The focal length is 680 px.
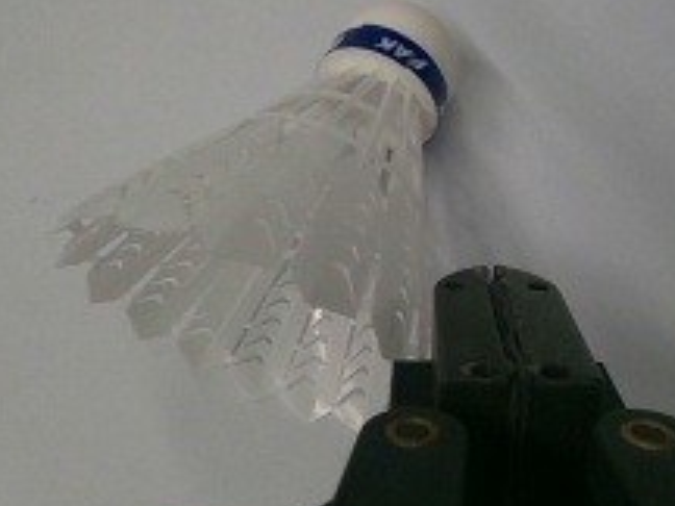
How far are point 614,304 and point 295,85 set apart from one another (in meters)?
0.087

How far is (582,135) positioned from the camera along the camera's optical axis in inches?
5.27

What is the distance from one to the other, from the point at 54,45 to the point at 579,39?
13.6 cm

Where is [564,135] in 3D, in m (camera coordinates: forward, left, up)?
(0.135, -0.046, 0.024)

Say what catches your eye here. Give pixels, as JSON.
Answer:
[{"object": "white feathered shuttlecock", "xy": [276, 257]}]

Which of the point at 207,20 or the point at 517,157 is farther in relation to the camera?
the point at 207,20

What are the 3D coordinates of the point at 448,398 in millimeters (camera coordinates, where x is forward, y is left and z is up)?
(74, -12, -16)

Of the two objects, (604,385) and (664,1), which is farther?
(664,1)

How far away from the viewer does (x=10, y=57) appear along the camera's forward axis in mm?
196

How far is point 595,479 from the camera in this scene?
64 mm

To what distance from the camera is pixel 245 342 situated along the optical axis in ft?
0.467

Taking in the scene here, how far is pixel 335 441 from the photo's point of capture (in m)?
0.130

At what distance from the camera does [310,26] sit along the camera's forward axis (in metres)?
0.166

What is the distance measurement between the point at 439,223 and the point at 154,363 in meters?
0.067

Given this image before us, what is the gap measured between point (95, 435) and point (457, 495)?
0.110m

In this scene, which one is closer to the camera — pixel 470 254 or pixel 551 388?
pixel 551 388

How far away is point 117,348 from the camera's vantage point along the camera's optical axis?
15.4cm

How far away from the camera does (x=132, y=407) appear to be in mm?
147
